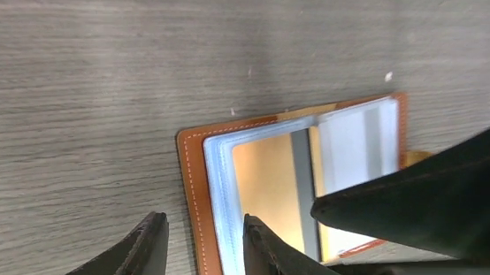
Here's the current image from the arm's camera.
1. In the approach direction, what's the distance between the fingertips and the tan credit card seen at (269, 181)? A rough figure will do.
around 4 cm
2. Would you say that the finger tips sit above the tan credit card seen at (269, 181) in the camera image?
no
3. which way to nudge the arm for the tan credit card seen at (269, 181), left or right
right
